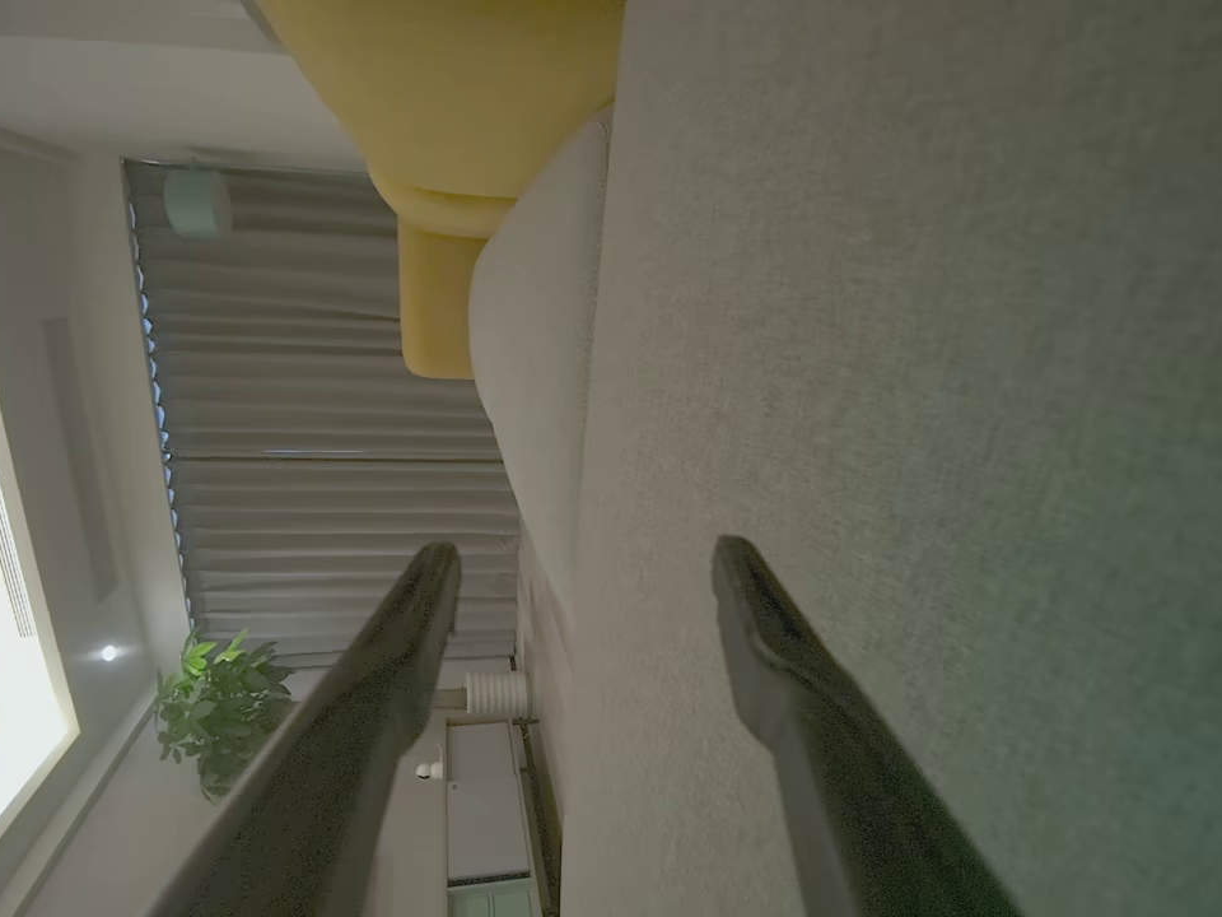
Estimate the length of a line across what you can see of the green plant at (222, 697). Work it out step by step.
Physical span ≈ 76.2 cm
Opposite edges: (179, 761), (256, 647)
Span in pixels = sqrt((256 - 179)^2 + (761 - 647)^2) = 138 px
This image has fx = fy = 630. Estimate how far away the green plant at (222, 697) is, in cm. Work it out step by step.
Depth = focal length * physical span / span in pixels = 630 * 76.2 / 138 = 347.9 cm
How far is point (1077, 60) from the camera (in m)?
0.094
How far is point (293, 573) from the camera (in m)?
3.990
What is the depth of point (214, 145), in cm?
269.7
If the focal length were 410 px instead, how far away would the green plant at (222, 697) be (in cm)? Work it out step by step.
Depth = focal length * physical span / span in pixels = 410 * 76.2 / 138 = 226.4 cm
